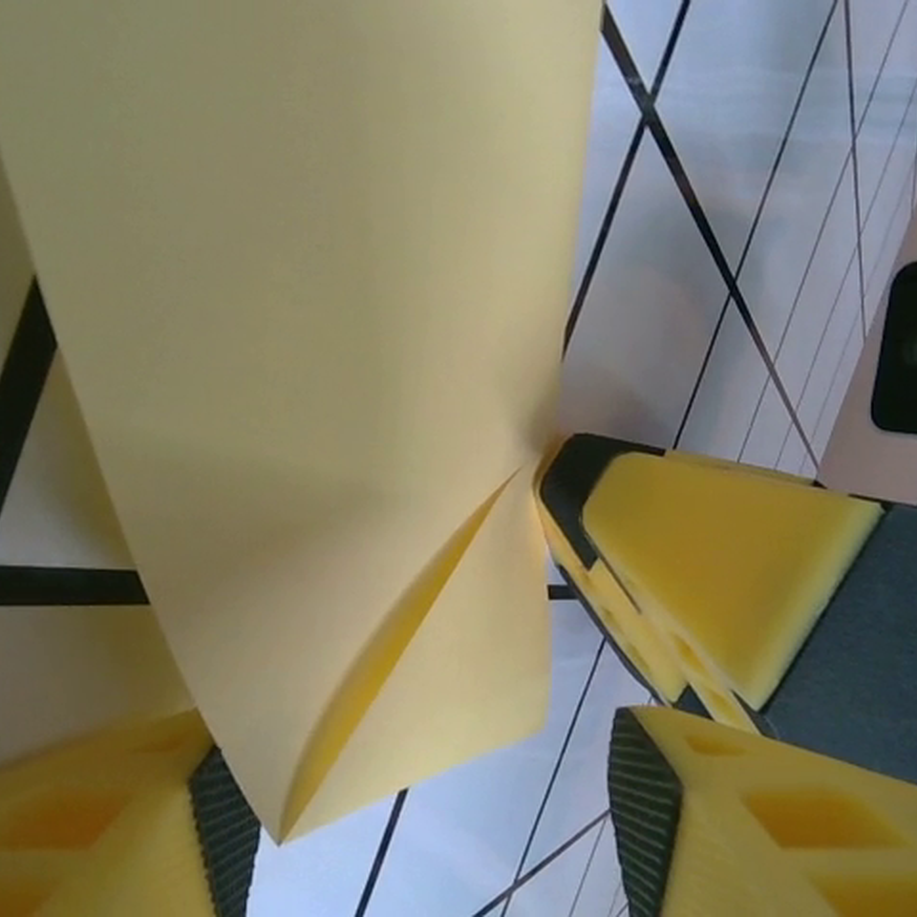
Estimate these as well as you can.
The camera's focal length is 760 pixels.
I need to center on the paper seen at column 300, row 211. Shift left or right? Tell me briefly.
Left, no doubt.
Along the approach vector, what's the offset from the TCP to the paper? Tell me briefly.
16 millimetres more.
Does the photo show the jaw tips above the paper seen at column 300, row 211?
No.
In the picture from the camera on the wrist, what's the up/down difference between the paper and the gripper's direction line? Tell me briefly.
Moving 60 millimetres up aligns it.
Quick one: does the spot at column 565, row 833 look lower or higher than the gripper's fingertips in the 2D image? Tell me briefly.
In the 2D image, the spot at column 565, row 833 appears lower than the gripper's fingertips.
